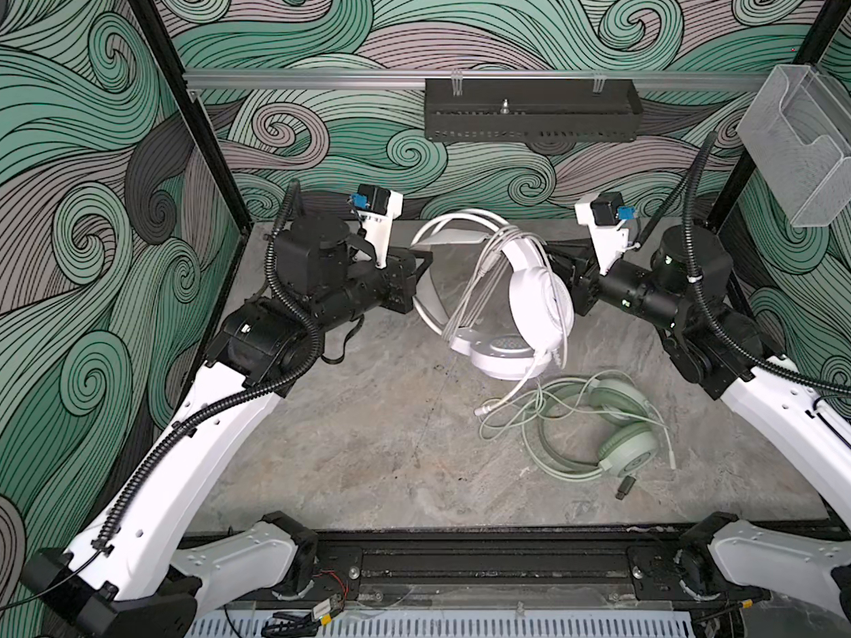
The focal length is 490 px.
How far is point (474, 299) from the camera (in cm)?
58.6
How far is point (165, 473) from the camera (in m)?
0.40
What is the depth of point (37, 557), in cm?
37.5
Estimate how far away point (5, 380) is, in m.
0.62
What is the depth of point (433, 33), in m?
0.92
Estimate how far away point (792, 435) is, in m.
0.45
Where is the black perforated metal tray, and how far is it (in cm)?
(540, 113), 97.7 cm
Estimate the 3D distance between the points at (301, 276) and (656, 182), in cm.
100.5
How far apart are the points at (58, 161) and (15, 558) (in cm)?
52.4
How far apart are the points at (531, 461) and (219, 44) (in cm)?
96.4
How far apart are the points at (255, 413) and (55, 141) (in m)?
0.56
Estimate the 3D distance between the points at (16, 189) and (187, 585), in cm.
53.7
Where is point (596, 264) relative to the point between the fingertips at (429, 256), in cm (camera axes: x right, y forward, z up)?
20.2, -8.2, -1.1
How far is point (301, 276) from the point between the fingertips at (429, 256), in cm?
23.0
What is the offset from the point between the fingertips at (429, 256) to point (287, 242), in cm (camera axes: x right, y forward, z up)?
-11.9, -20.5, 1.0
